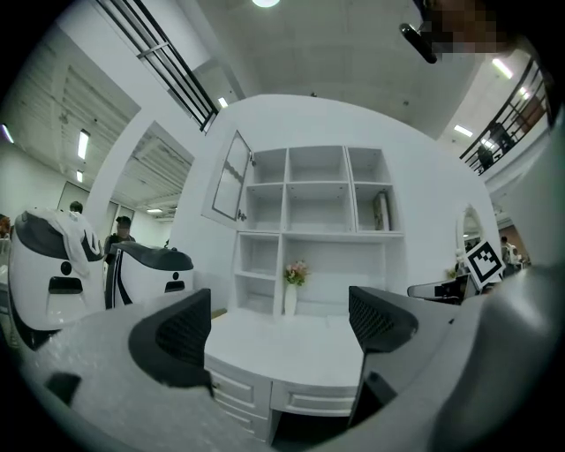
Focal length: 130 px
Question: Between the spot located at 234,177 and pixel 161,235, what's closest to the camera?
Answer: The spot located at 234,177

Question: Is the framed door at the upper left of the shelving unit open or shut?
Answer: open

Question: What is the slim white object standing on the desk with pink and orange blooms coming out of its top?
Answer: a flower vase

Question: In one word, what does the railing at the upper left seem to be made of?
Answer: Metal

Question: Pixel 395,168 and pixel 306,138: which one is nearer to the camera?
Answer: Pixel 395,168

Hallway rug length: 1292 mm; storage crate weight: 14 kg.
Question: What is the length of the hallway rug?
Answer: 1292 mm

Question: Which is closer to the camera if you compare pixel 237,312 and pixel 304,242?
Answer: Pixel 237,312

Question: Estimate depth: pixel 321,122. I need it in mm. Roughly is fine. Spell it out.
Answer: One thousand two hundred twenty-seven millimetres

